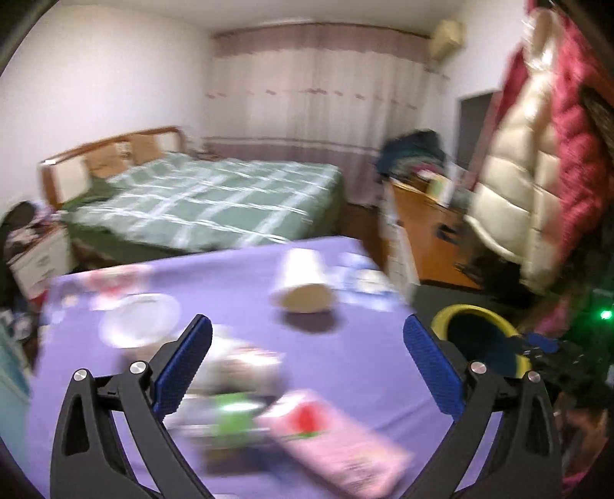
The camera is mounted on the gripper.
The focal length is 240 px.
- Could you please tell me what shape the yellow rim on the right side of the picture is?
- The yellow rim is round, like a ring.
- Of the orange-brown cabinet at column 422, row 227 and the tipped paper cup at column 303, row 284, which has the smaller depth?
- the tipped paper cup
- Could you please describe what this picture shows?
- A gripper with blue pads reaches over a table with a purple cover holding a pink package, a white cup and other items, in a bedroom with a bed, curtains and hanging jackets.
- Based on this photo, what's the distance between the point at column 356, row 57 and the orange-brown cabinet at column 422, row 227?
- 2506 millimetres
